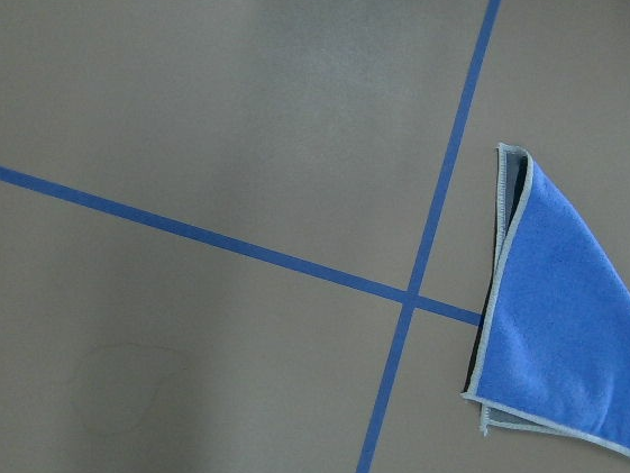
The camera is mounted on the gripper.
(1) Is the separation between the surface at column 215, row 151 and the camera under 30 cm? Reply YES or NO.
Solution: NO
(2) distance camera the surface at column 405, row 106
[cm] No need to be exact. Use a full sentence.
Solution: The range from the camera to the surface at column 405, row 106 is 44 cm.
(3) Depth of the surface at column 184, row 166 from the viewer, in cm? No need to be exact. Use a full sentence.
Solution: From the lens, the surface at column 184, row 166 is about 41 cm away.
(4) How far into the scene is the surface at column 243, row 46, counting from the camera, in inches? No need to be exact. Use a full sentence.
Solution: The camera is separated from the surface at column 243, row 46 by 17 in.
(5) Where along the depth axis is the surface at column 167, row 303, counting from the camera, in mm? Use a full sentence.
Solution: The surface at column 167, row 303 has a depth from the camera of 397 mm.
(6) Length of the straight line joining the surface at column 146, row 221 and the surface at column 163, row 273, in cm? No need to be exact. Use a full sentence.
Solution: The distance from the surface at column 146, row 221 to the surface at column 163, row 273 is 4 cm.
